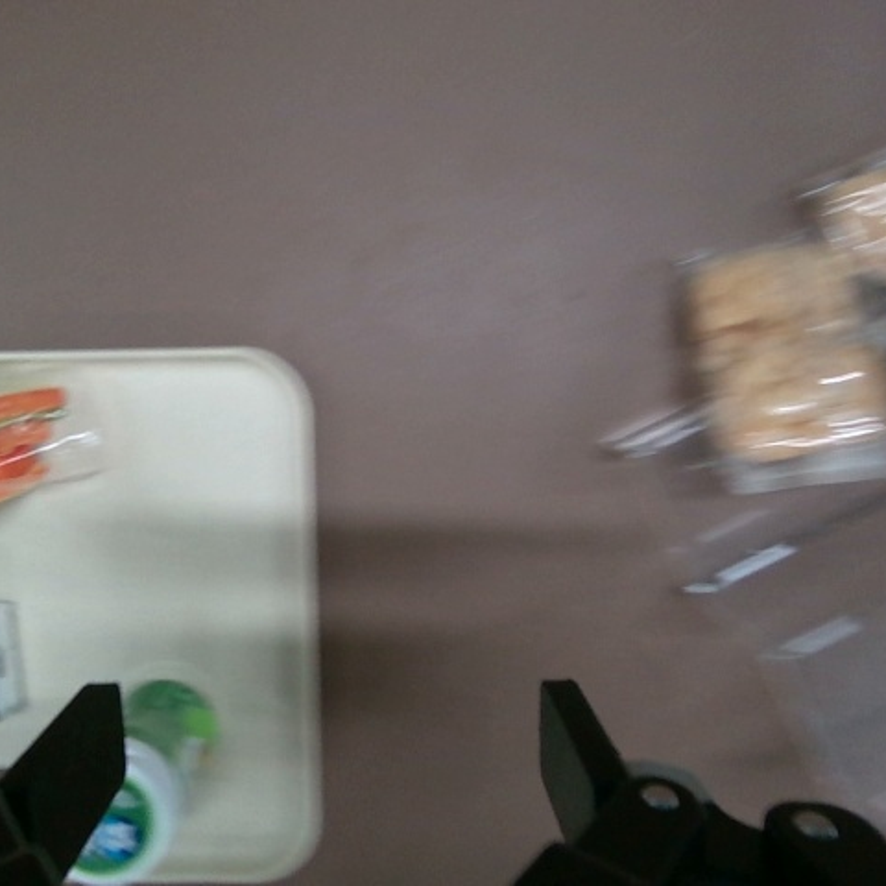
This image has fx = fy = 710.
Q: what's the side-to-side gap from the fingers to the tray at (163, 563)
Use centimetres. Format: JSON Count right as positive.
A: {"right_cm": -10.2}
Q: Tell me the distance from the viewpoint to the tray at (163, 563). Use centimetres. Format: JSON
A: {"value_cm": 35.9}
